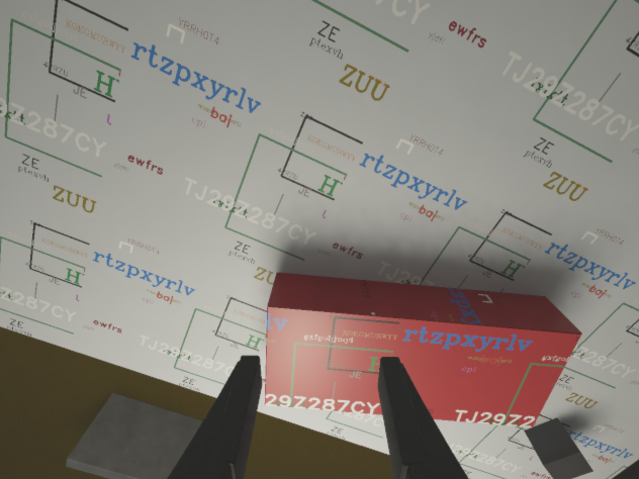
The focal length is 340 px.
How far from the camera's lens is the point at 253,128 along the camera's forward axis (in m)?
0.262

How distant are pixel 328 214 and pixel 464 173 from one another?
115mm

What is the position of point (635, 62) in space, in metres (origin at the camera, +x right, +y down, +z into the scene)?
(0.220, -0.124, 0.236)

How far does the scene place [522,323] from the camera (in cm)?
27.5

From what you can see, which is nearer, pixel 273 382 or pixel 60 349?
pixel 273 382

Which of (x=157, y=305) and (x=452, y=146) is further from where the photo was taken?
(x=157, y=305)

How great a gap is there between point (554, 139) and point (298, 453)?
184.7 centimetres

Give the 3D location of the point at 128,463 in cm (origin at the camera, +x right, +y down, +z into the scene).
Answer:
(-74.9, 88.0, 133.7)

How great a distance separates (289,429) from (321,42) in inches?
68.30

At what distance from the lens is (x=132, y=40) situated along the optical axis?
0.240 metres

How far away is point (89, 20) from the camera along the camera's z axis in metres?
0.235

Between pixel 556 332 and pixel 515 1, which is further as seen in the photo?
pixel 556 332

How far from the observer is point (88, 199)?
0.291 m

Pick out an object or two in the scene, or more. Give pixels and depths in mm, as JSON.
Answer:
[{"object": "block", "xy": [557, 451], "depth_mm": 362}, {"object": "box", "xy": [430, 333], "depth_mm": 274}]

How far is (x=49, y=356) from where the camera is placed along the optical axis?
57.46 inches

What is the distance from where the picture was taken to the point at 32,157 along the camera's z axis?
277mm

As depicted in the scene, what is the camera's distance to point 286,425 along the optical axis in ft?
5.262

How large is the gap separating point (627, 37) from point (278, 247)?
11.58 inches
